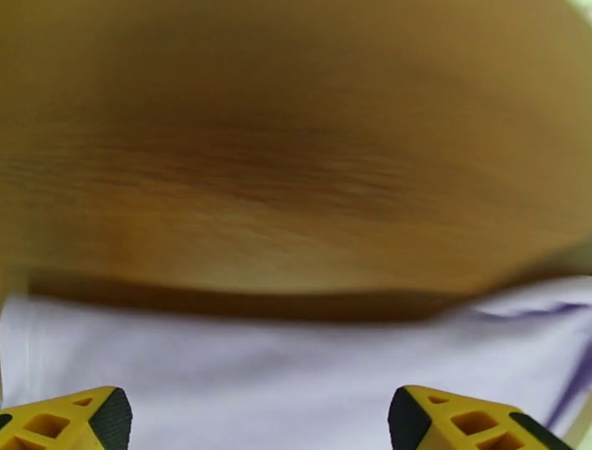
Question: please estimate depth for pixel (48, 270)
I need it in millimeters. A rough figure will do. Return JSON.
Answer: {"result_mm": 107}

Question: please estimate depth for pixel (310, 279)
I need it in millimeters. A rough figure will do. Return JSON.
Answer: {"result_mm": 134}

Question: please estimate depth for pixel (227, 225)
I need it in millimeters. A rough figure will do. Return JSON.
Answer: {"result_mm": 121}

